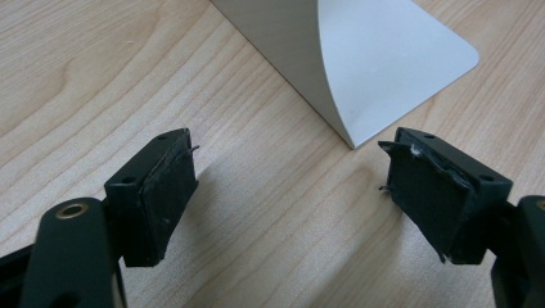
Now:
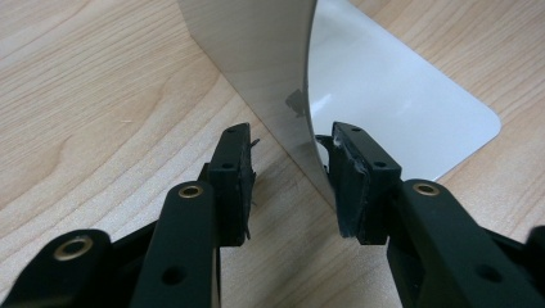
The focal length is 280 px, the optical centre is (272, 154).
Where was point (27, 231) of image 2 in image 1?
[50, 141]
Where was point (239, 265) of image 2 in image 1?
[262, 140]
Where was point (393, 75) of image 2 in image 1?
out of view
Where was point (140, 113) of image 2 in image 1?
[141, 34]
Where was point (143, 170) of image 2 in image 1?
[155, 79]
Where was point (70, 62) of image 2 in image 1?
out of view
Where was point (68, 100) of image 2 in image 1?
[61, 28]
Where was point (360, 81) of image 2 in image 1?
out of view
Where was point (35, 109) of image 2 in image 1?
[25, 38]
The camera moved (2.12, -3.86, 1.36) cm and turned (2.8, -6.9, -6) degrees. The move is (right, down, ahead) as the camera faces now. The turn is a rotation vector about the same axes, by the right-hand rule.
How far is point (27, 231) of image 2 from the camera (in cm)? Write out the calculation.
Same point in image 1: (50, 141)
Lens distortion: small
With the camera's turn undone = (50, 141) rotated by (-2.8, 6.9, 6) degrees = (102, 136)
Parallax in y = 136 - 231 = -95 px
Pixels from centre = 136 - 154 = -18 px
Depth = (focal length * move down - pixels from centre * move ahead) / parallax = (280 * (-3.86) - (-18) * 1.36) / (-95) = (-1080.8 - (-24.48)) / (-95) = -1056.32 / (-95) = 11.1 cm
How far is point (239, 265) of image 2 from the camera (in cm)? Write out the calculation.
Same point in image 1: (262, 140)
Lens distortion: small
With the camera's turn undone = (262, 140) rotated by (-2.8, 6.9, 6) degrees = (297, 154)
Parallax in y = 154 - 265 = -111 px
Pixels from centre = 154 - 154 = 0 px
Depth = (focal length * move down - pixels from centre * move ahead) / parallax = (280 * (-3.86) - 0 * 1.36) / (-111) = (-1080.8 - 0) / (-111) = -1080.8 / (-111) = 9.7 cm
